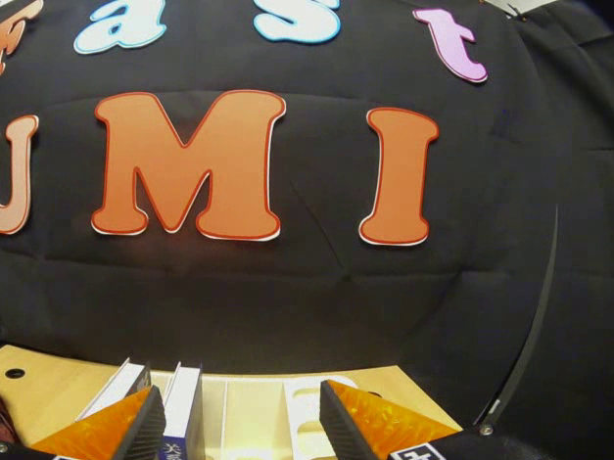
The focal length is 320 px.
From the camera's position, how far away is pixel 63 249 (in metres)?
0.507

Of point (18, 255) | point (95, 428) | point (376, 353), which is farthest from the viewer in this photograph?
point (376, 353)

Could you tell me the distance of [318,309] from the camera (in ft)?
2.037

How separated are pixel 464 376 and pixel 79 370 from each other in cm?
102.2

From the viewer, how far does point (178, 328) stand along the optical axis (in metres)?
0.568

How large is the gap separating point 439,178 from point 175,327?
0.633 meters

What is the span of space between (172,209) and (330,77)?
1.349 feet

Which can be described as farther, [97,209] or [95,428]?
[97,209]

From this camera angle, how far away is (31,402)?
1.153 ft

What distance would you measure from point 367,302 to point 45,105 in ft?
2.754

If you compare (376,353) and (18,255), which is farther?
(376,353)

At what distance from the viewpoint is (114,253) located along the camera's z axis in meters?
0.526

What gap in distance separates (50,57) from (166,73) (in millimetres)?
346

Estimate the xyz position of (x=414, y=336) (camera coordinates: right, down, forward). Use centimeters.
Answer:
(27.3, 27.0, 70.9)

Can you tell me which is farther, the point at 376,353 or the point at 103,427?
the point at 376,353

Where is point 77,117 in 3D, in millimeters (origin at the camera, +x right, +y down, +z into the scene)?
(-425, -278, 487)

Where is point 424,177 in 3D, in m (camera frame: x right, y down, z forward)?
(0.240, -0.122, 0.613)

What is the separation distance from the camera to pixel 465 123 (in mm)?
617

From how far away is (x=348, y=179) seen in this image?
1.903 feet

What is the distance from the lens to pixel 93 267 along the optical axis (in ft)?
1.717

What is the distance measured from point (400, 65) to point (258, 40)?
11.42 inches

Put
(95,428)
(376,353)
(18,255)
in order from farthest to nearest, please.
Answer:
1. (376,353)
2. (18,255)
3. (95,428)

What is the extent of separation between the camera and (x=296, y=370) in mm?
647
